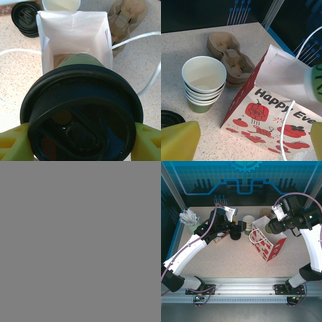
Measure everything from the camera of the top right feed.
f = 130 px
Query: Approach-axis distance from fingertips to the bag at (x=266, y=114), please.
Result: 11.7 centimeters
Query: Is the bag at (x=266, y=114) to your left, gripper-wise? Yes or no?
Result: no
